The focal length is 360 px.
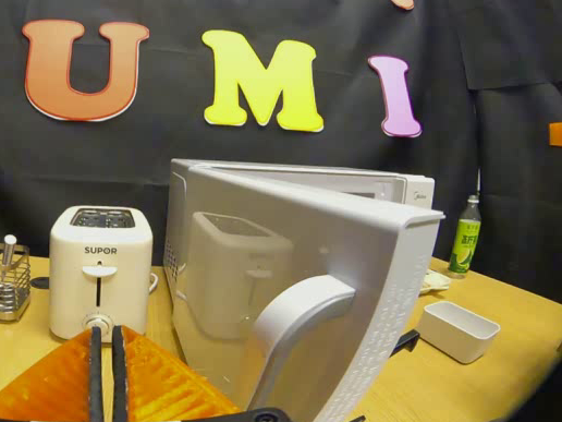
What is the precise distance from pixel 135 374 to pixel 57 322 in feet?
1.021

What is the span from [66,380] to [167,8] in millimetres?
924

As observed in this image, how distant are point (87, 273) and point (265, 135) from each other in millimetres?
639

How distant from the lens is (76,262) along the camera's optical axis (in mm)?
314

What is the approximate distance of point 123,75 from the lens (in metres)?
0.686

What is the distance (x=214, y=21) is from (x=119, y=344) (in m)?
0.907

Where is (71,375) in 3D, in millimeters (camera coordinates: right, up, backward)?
(-62, -67, -91)

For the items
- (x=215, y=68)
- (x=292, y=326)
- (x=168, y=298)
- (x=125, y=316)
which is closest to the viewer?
(x=292, y=326)

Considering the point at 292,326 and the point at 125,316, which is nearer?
the point at 292,326

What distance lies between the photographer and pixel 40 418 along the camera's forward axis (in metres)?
0.064

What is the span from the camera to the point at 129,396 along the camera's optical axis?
86 millimetres

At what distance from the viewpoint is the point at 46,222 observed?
2.089 feet

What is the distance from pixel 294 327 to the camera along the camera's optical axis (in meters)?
0.128

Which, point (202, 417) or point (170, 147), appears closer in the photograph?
point (202, 417)

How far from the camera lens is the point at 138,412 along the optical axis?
0.260 ft

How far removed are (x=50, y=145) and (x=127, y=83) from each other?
0.812 ft

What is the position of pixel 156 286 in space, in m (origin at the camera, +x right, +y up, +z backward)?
(-0.209, -0.153, -0.573)

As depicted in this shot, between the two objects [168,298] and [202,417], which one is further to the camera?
[168,298]

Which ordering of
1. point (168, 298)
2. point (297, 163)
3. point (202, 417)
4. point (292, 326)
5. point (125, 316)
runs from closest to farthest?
point (202, 417), point (292, 326), point (125, 316), point (168, 298), point (297, 163)

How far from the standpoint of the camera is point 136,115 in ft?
2.340

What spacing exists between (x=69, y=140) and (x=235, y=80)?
446 mm

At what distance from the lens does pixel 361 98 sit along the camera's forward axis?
980 millimetres

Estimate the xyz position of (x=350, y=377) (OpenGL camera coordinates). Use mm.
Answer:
(37, -75, -129)
